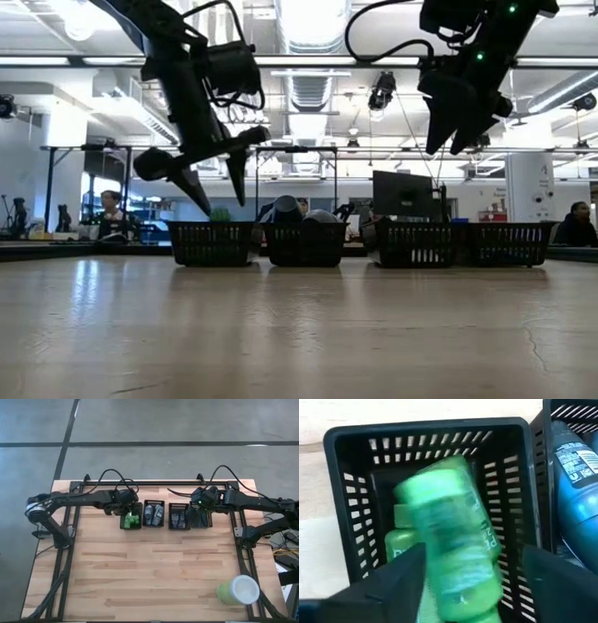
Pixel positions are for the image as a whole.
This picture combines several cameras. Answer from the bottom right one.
Question: Is the bright green bottle at (453, 546) sitting left or right of the fingertips?
Answer: left

Question: Report the depth value at the bright green bottle at (453, 546). In inches, please. A rough figure will do.
Answer: 6 inches

